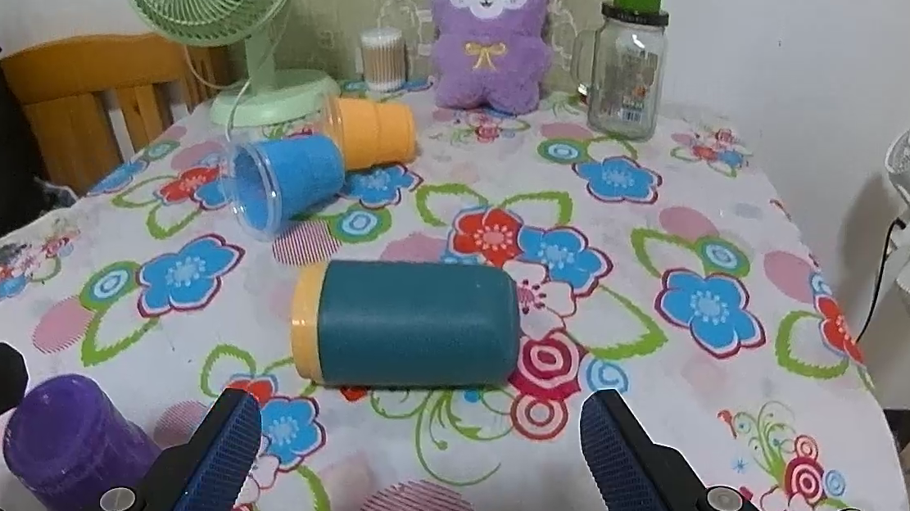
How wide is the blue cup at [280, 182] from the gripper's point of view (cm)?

6.2

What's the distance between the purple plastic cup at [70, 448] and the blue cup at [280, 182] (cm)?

24.0

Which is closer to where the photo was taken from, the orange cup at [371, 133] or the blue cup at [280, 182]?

blue cup

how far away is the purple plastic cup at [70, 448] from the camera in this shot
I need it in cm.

14.2

